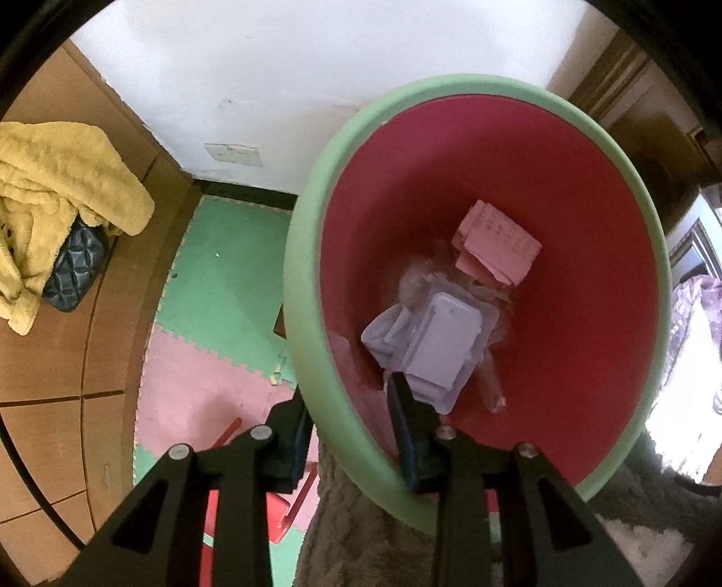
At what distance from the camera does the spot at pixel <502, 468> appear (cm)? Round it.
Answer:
approximately 7 cm
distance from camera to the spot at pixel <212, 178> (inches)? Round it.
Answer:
approximately 32 in
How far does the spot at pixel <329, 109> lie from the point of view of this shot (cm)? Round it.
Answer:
approximately 38 cm
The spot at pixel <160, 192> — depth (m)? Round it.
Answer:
approximately 0.67 m
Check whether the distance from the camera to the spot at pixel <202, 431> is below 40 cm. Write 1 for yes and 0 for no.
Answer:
0
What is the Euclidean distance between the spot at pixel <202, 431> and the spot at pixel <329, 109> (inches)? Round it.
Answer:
approximately 42 in
